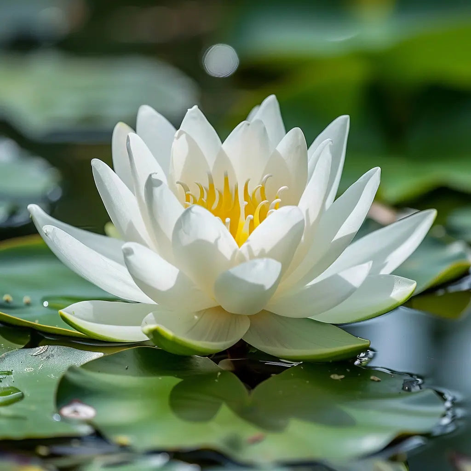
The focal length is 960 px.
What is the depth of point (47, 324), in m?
0.321
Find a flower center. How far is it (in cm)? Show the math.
Position in the image: (235, 204)
Edge pixels: (176, 182), (277, 209)
Span in the image = √((277 - 176)² + (209 - 182)²) = 105 px
Physical span ≈ 3.4 cm
Distance from the camera = focal length · physical span / span in the image = 960 · 3.4 / 105 = 31.1 cm
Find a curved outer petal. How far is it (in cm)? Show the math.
Position in the image: (301, 338)
Edge pixels: (247, 330), (367, 347)
Span in the image = √((367 - 247)² + (347 - 330)²) = 121 px
Physical span ≈ 3.8 cm
Distance from the camera = focal length · physical span / span in the image = 960 · 3.8 / 121 = 30.1 cm
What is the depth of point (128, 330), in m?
0.297
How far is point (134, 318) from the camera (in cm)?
30.4
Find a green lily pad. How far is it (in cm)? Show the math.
Position in the image: (246, 417)
Edge pixels: (57, 394), (438, 417)
Span in the image = √((438 - 57)² + (417 - 394)²) = 382 px
Physical span ≈ 11.1 cm
Distance from the camera = focal length · physical span / span in the image = 960 · 11.1 / 382 = 27.9 cm
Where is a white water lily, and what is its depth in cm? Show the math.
Position in the image: (235, 240)
Edge pixels: (35, 223), (410, 251)
Span in the image = √((410 - 35)² + (251 - 223)²) = 376 px
Physical span ≈ 12.0 cm
Distance from the camera = focal length · physical span / span in the image = 960 · 12.0 / 376 = 30.6 cm
